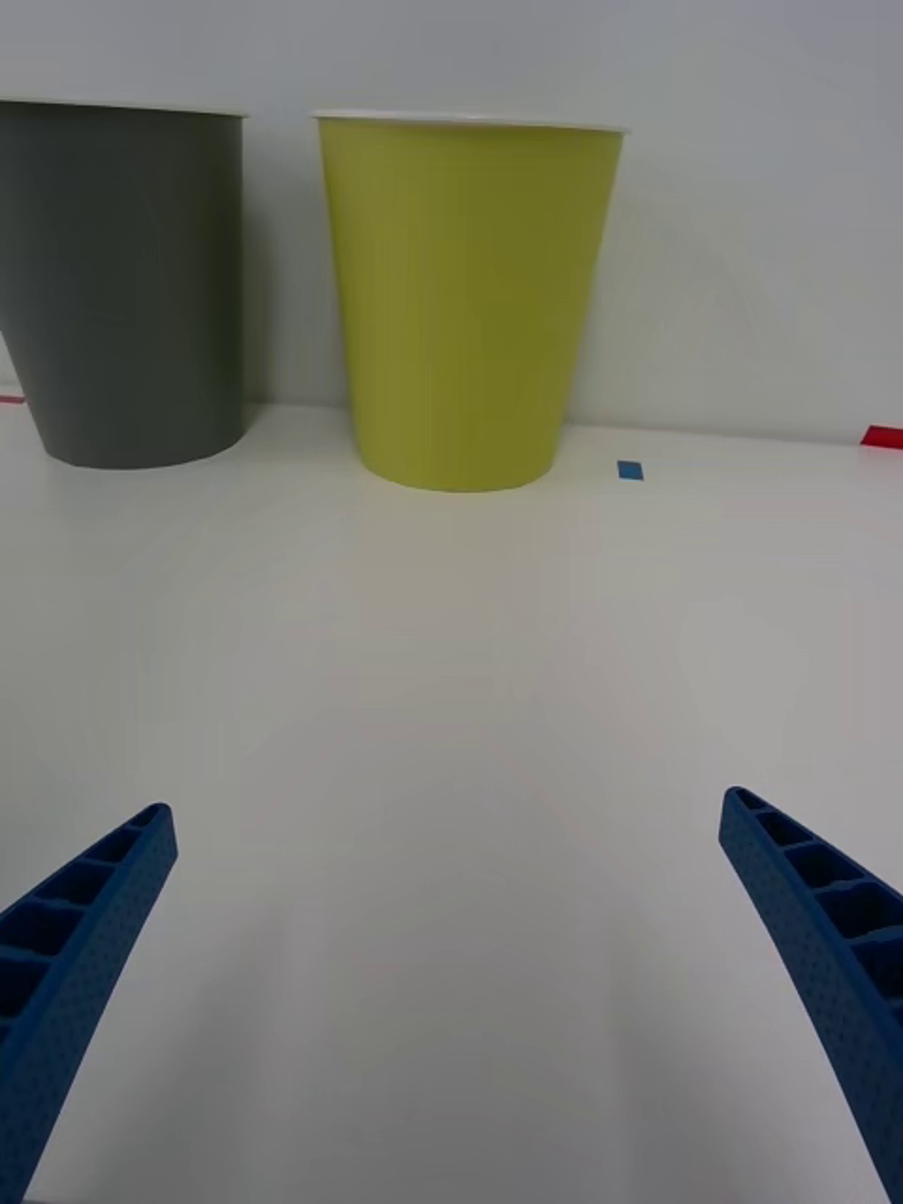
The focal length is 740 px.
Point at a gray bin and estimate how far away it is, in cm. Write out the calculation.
Location: (126, 283)
Opposite edges: (123, 108), (123, 469)
Apparent size = 469 − 108 = 361 px
Actual size ≈ 23.3 cm
Depth = focal length × actual size / apparent size = 740 × 23.3 / 361 = 47.8 cm
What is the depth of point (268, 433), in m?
0.63
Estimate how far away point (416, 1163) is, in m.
0.19
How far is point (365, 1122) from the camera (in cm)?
19.3
